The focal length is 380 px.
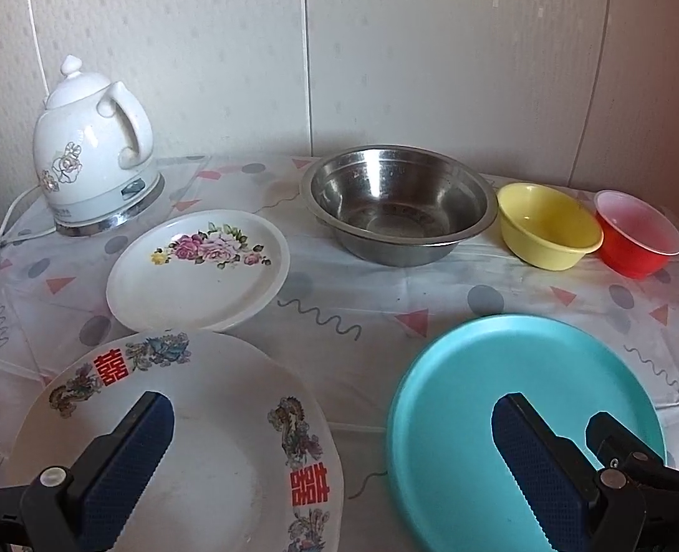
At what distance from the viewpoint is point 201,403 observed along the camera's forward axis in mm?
216

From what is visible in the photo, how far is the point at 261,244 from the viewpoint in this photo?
0.33m

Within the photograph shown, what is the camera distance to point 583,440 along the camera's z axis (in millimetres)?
200

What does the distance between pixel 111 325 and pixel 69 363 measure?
49 mm

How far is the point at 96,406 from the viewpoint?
0.20 m

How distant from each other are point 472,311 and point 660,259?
214 millimetres

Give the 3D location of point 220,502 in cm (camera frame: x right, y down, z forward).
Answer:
(-6.6, 12.6, 17.9)

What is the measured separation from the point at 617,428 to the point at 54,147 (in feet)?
1.63

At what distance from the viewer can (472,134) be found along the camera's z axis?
469mm

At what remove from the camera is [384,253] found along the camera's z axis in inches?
11.99

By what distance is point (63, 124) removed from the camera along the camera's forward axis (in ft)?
0.97

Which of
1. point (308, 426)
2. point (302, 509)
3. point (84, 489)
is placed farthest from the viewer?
point (308, 426)

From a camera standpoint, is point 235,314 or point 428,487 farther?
point 235,314

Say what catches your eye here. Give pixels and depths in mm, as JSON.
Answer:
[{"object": "steel bowl", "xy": [398, 203], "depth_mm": 401}, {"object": "white ceramic kettle", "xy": [92, 153], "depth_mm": 322}, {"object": "teal plate", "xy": [466, 408], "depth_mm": 225}, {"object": "smaller floral plate", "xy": [198, 271], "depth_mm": 319}]

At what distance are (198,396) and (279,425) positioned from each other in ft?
0.19

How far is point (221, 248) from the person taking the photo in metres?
0.34

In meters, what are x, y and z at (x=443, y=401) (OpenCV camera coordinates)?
(0.067, 0.079, 0.229)

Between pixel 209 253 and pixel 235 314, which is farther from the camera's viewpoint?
pixel 209 253
